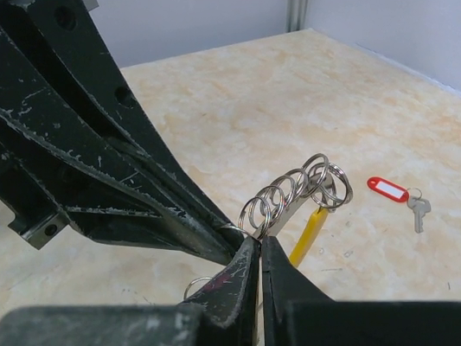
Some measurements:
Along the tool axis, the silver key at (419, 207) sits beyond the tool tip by fifteen centimetres.
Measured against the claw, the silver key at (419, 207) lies right.
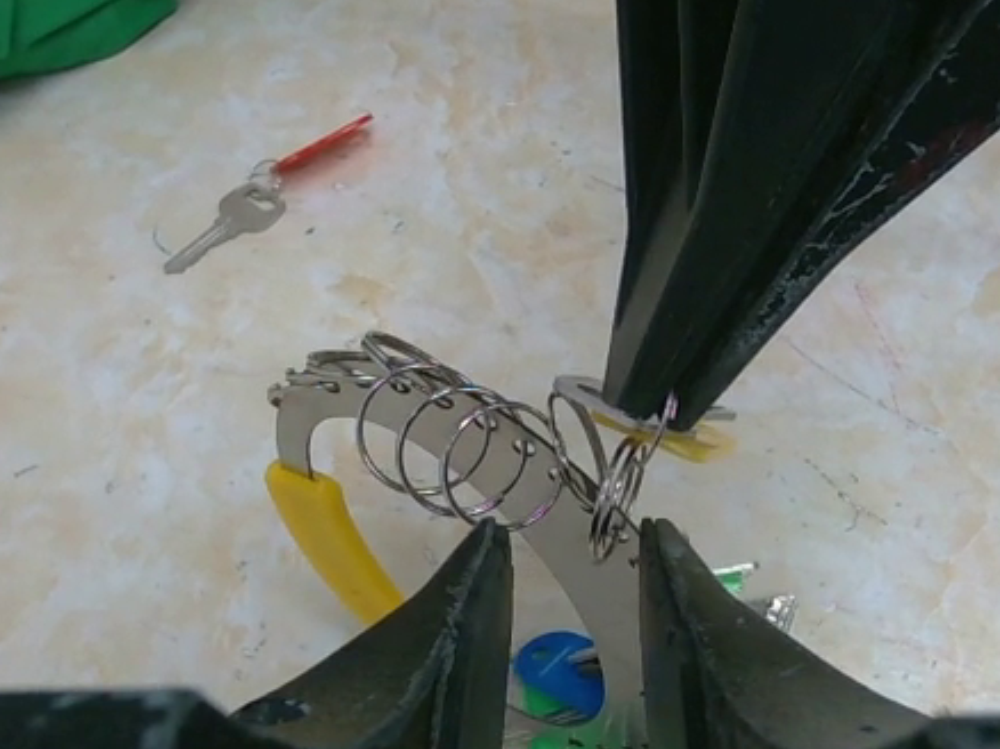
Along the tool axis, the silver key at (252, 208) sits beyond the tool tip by twenty-one centimetres.
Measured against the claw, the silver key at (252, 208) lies left.
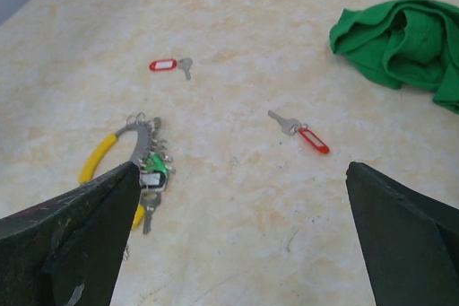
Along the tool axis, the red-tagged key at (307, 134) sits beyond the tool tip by nineteen centimetres.
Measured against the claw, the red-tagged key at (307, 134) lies right.
